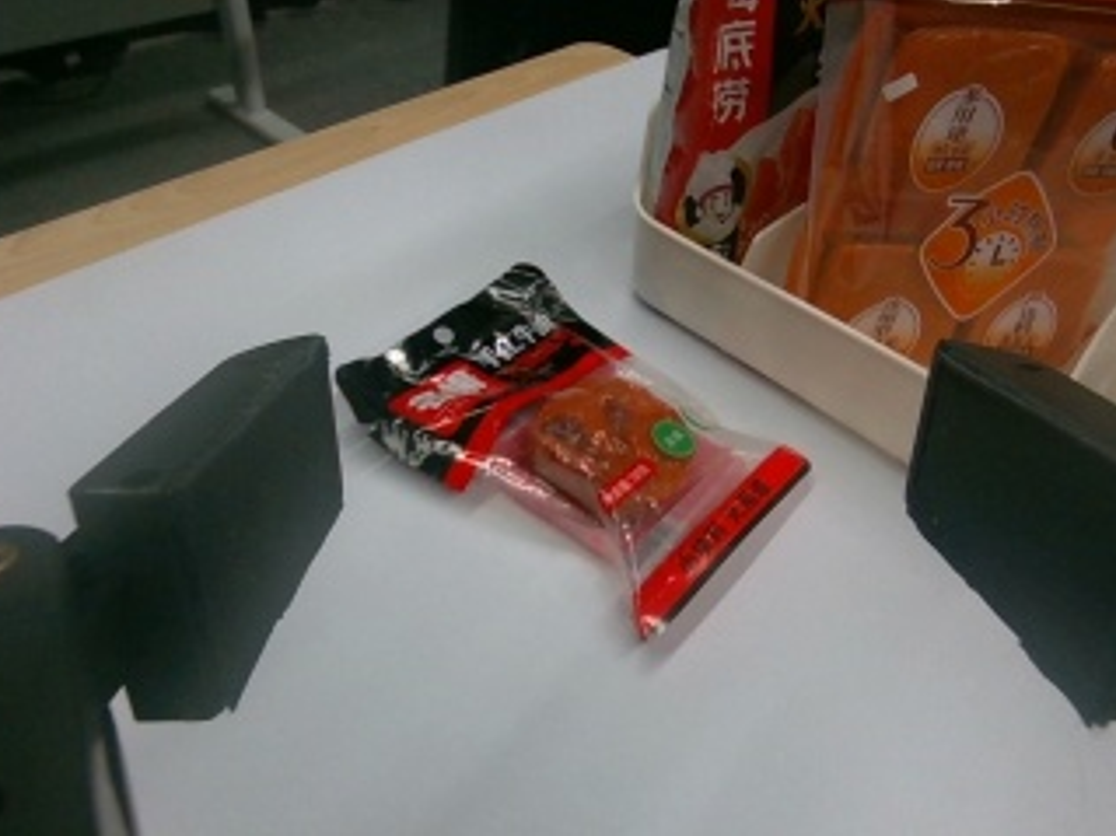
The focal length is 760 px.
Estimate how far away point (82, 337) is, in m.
0.308
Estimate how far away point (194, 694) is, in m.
0.070
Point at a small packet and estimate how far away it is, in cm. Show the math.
Pixel: (509, 400)
Edge pixels: (422, 328), (731, 552)
Apparent size = sqrt((731 - 422)^2 + (552 - 328)^2) = 382 px
Real size: about 15.2 cm
Depth = focal length * real size / apparent size = 760 * 15.2 / 382 = 30.2 cm
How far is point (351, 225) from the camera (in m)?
0.386
